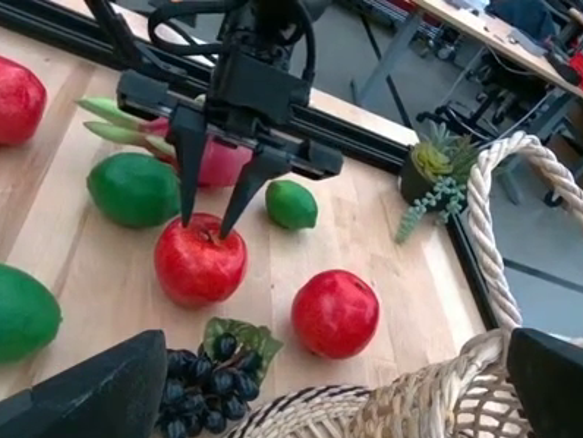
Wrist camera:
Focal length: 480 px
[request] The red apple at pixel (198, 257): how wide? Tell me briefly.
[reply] Approximately 0.076 metres.
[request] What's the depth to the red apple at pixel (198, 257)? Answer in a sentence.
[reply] The camera is 0.378 metres from the red apple at pixel (198, 257).
